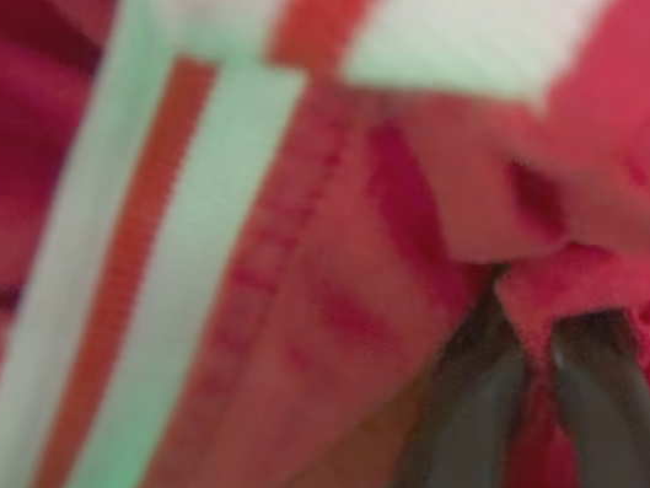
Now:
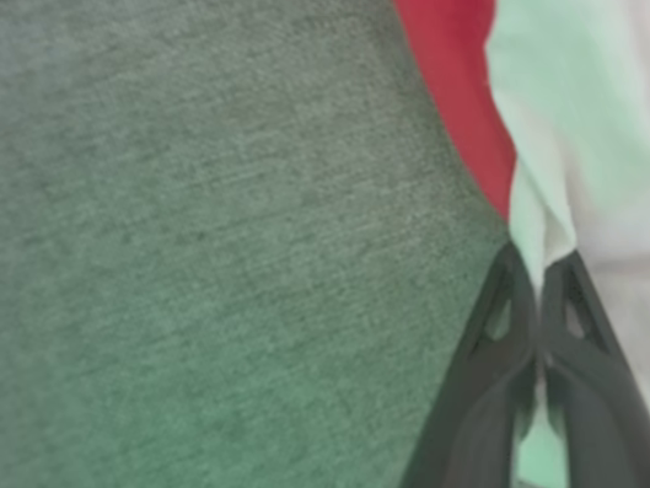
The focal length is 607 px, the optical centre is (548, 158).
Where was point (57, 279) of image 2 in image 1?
out of view
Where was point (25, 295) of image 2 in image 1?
out of view
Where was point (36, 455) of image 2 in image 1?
out of view
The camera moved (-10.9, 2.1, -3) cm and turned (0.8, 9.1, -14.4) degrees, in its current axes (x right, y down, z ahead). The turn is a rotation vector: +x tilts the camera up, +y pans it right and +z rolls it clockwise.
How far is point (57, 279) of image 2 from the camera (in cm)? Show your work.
In image 1: out of view, so can't triangulate
Depth ≈ 8.9 cm
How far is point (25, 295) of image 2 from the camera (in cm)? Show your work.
In image 1: out of view, so can't triangulate
Depth ≈ 8.8 cm
